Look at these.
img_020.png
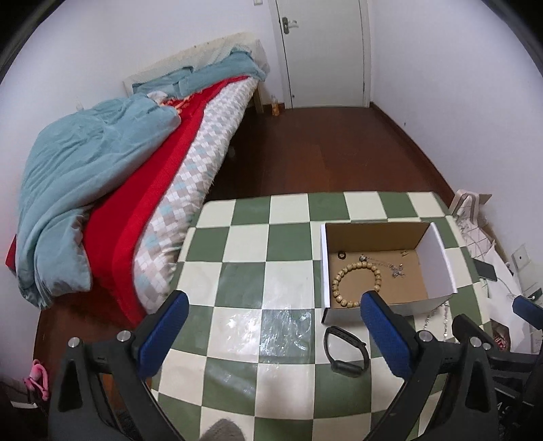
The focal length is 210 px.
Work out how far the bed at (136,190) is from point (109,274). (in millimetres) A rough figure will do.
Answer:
Somewhere around 242 mm.
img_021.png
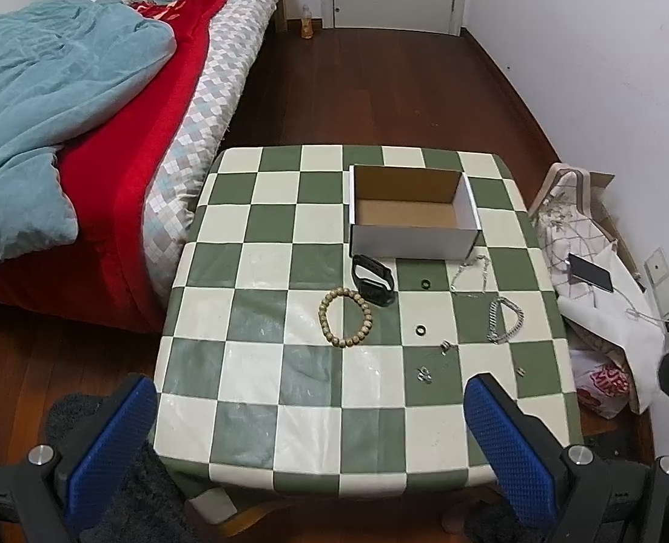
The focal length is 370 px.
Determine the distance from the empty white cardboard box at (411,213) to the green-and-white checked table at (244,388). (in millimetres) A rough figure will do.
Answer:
Just about 372 mm.
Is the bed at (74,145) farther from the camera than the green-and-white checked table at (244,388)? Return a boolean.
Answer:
True
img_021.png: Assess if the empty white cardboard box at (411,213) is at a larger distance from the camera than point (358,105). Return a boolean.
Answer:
False
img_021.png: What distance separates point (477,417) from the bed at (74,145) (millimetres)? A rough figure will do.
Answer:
They're about 853 mm apart.
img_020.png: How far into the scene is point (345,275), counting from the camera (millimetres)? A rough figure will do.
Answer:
It's about 303 mm away.
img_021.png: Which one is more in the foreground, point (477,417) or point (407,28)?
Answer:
Point (477,417) is nearer the lens.
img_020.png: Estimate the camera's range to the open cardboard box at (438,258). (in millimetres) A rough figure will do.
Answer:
Looks like 231 mm.
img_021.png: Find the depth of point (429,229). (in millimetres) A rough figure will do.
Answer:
It's roughly 489 mm from the lens.
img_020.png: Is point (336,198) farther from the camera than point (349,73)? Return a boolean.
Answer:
False
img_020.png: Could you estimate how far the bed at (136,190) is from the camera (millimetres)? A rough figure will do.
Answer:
Close to 460 mm.
